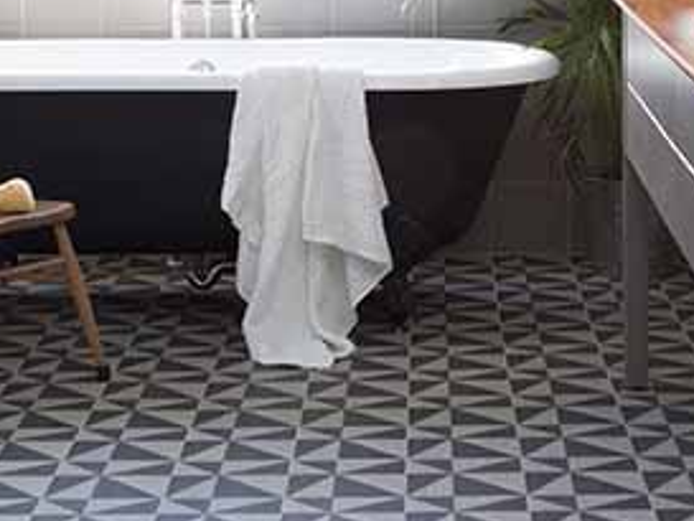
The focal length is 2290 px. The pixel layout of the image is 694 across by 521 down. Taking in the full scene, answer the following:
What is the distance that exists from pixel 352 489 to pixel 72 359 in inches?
55.3

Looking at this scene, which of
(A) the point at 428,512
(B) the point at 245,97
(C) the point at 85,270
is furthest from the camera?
(C) the point at 85,270

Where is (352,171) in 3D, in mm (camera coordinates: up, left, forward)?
(225, -13, 5809)

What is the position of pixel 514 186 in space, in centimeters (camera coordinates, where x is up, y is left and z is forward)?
(23, -53, 722)

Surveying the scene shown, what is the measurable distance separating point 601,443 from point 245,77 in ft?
4.85

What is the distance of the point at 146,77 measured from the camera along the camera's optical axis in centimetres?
587

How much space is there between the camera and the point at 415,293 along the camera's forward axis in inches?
260

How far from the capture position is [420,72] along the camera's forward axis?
20.0 ft

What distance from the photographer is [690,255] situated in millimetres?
3885

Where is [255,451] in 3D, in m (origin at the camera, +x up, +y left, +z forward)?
(-0.41, 0.20, 4.87)

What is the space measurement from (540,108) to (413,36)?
47 centimetres

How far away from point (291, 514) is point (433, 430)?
0.72m

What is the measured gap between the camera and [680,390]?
539 cm

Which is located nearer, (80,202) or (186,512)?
(186,512)

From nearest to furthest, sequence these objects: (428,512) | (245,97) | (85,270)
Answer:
(428,512)
(245,97)
(85,270)

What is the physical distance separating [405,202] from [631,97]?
3.21 ft

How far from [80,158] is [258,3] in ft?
4.81

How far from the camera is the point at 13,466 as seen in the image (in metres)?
4.76

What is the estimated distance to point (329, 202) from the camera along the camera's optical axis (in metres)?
5.81

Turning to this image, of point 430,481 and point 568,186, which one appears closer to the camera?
point 430,481

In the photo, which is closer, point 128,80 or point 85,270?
point 128,80

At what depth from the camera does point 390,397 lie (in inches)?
211

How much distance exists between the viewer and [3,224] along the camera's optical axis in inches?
208
